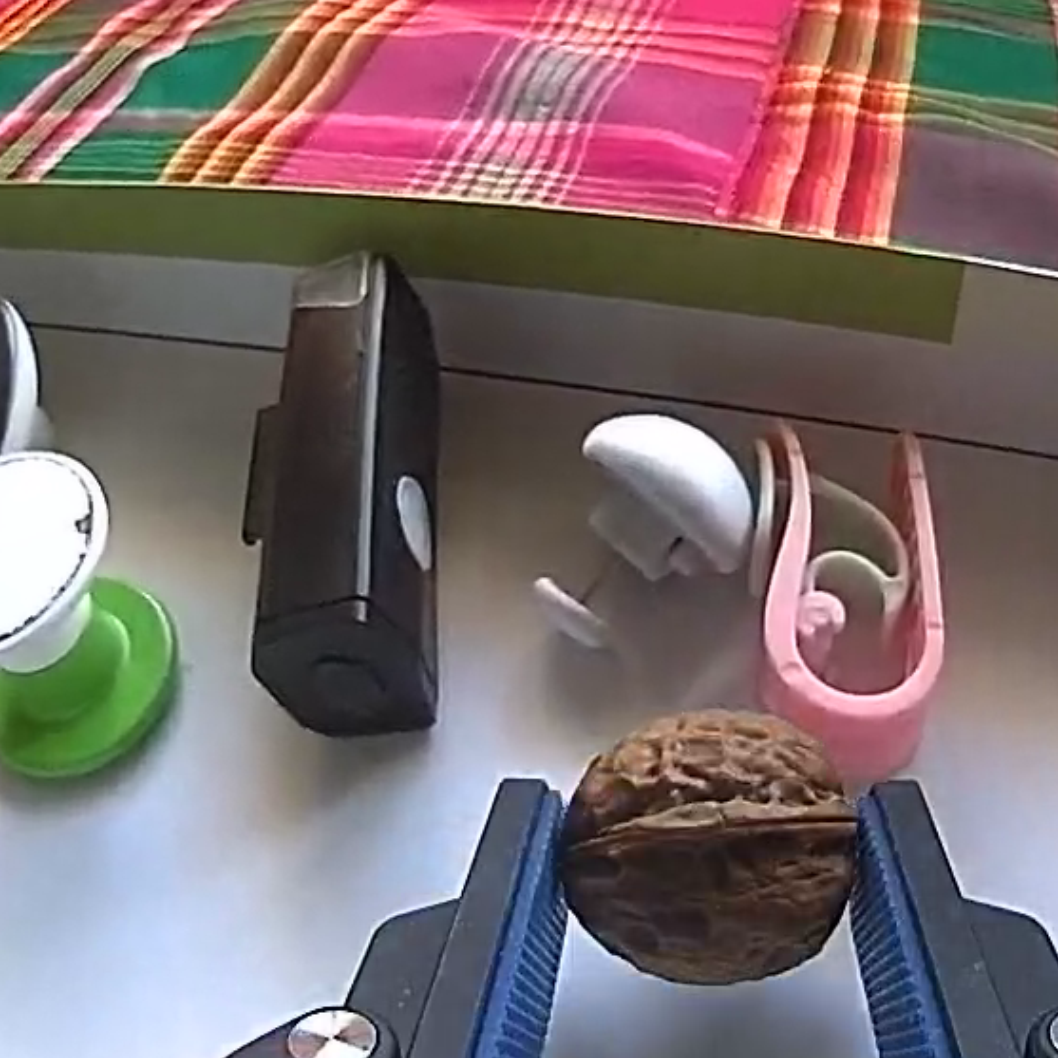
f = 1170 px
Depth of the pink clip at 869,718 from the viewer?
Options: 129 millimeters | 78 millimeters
129 millimeters
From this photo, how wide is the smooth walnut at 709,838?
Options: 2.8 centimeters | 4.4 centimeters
2.8 centimeters
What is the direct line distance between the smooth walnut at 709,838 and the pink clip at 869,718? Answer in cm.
2.9 centimeters.
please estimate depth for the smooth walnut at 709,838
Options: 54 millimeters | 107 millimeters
107 millimeters
